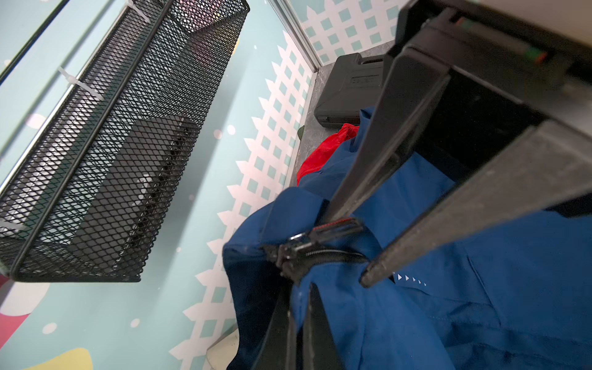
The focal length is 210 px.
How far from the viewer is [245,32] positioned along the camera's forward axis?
1.715 ft

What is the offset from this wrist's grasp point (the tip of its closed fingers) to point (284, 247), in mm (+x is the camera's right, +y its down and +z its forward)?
(-6, -25, -11)

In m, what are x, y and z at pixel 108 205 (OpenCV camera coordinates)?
(-0.163, 0.020, 0.177)

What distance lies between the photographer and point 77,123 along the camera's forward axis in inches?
10.28

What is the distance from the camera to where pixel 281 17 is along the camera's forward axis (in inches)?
24.54

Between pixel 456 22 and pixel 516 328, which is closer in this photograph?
pixel 456 22

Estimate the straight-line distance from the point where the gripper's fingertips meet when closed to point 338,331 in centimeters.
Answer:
2.4

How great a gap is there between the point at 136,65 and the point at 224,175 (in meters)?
0.297

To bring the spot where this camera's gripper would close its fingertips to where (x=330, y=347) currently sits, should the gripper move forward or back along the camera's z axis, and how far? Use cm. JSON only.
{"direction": "back", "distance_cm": 3.2}

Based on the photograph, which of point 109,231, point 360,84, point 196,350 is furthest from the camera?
point 360,84

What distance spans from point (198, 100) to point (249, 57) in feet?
1.160

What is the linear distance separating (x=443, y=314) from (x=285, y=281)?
9.87 inches

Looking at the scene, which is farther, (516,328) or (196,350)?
(196,350)

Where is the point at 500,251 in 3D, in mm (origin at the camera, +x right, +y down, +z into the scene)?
(231, 76, 236)

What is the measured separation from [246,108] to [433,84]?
502mm

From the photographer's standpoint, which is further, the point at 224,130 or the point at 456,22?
the point at 224,130

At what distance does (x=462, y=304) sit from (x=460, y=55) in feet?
0.893

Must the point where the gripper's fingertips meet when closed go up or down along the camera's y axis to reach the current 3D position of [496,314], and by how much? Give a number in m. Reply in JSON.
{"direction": "down", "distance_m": 0.081}

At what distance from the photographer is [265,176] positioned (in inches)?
22.47

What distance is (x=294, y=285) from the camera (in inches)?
3.15

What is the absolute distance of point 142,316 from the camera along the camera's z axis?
341 mm

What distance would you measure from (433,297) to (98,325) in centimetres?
45.9

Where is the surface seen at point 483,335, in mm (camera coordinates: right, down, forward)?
(191, 151, 213)

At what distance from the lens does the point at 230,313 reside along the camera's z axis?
1.543 feet

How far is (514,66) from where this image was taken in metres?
0.065

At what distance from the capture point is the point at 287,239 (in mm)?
88

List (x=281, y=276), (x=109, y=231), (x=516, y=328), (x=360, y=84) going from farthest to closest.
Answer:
(x=360, y=84), (x=516, y=328), (x=109, y=231), (x=281, y=276)
